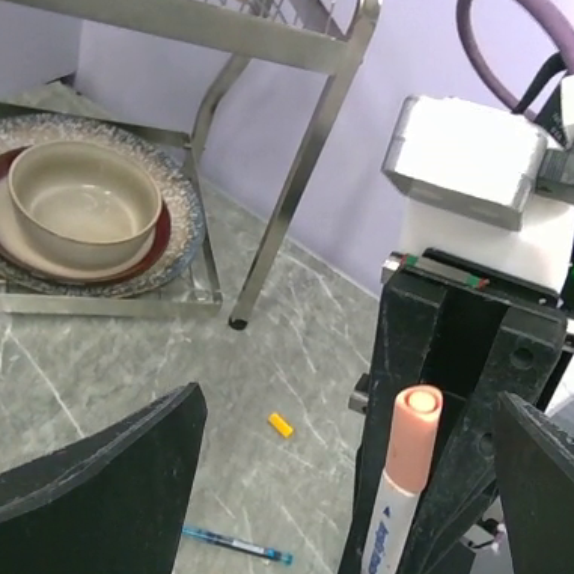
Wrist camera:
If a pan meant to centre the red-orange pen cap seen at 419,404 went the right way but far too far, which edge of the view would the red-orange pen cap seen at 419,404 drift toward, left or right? Left
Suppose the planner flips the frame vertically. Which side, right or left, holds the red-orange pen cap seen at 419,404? Right
